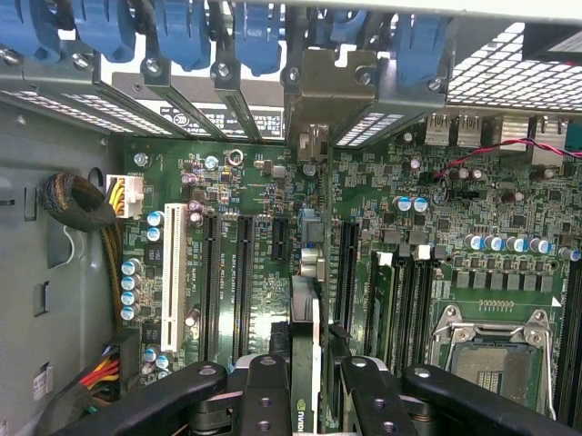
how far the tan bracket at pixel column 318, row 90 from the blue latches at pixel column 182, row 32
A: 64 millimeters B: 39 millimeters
B

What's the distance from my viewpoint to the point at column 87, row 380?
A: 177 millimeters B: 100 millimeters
A

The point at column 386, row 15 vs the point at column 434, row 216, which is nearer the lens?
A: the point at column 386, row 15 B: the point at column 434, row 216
A

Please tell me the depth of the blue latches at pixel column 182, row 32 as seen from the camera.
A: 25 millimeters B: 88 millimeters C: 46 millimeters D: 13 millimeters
B

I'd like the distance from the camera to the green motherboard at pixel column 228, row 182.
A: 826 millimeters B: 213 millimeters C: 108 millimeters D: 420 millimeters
B

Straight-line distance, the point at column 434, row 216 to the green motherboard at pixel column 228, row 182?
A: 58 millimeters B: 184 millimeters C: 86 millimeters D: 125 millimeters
D

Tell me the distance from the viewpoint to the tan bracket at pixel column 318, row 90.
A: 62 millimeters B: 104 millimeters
B

